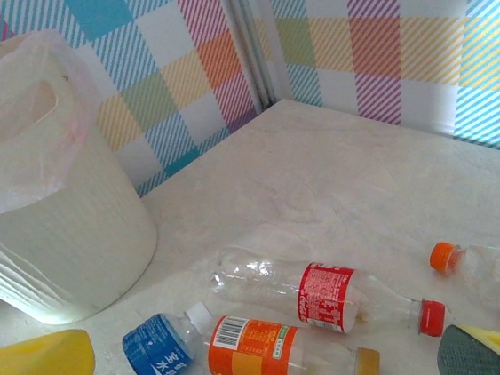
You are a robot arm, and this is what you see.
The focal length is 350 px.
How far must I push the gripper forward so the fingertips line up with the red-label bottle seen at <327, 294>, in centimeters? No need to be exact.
19 cm.

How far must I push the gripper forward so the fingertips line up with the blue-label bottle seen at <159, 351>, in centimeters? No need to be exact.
18 cm.

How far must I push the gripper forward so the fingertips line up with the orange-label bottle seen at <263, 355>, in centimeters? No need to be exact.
15 cm.

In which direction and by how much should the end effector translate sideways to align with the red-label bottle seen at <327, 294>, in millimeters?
Right 60 mm.

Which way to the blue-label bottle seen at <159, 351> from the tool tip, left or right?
Left.

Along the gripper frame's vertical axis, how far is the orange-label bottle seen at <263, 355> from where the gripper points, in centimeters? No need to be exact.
Down 17 cm.

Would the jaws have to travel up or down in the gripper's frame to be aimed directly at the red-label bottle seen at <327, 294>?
Down.

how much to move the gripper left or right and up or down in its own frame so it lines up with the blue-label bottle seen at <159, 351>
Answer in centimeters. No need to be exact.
Left 10 cm, then down 20 cm.

